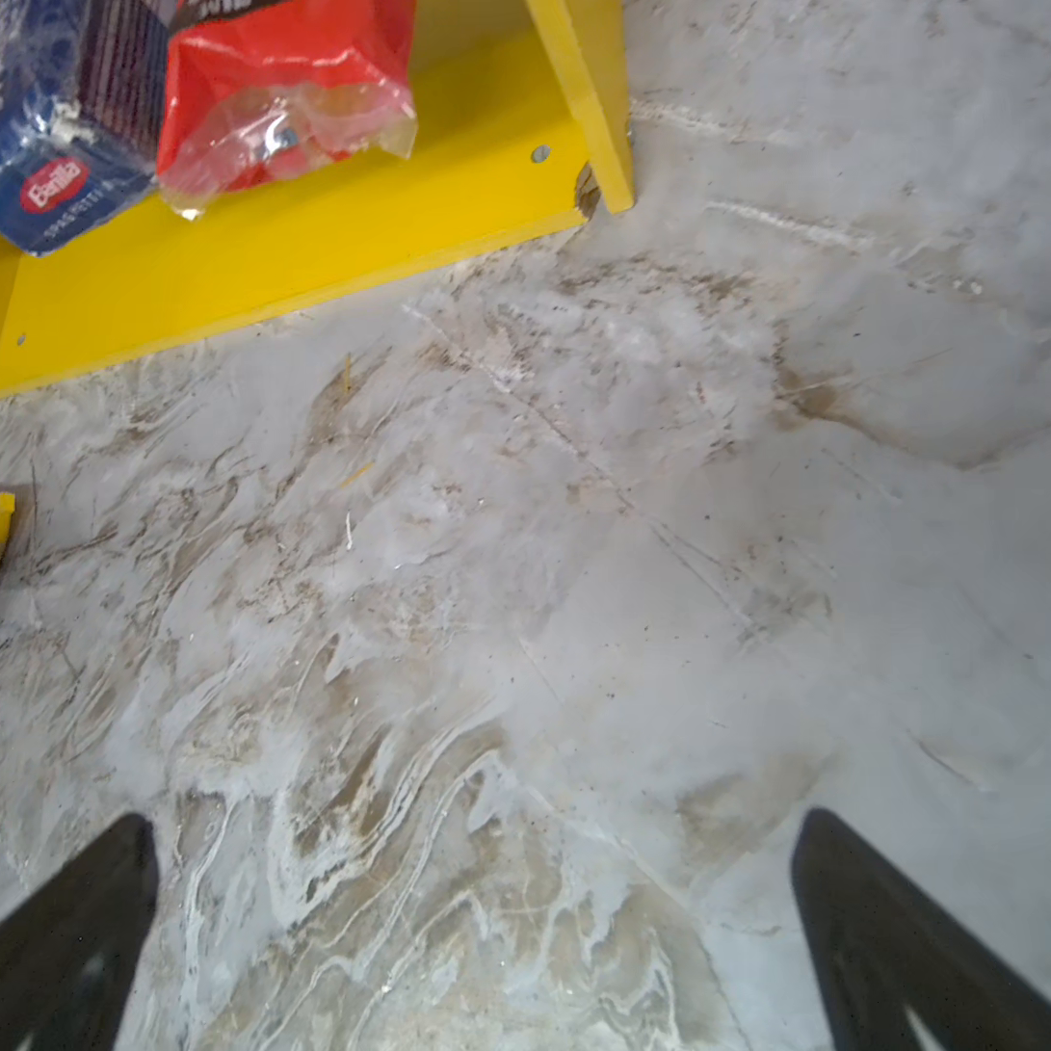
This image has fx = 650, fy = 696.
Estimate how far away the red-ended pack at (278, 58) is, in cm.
16.8
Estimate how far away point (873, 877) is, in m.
0.077
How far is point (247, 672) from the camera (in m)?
0.331
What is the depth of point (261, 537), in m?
0.351
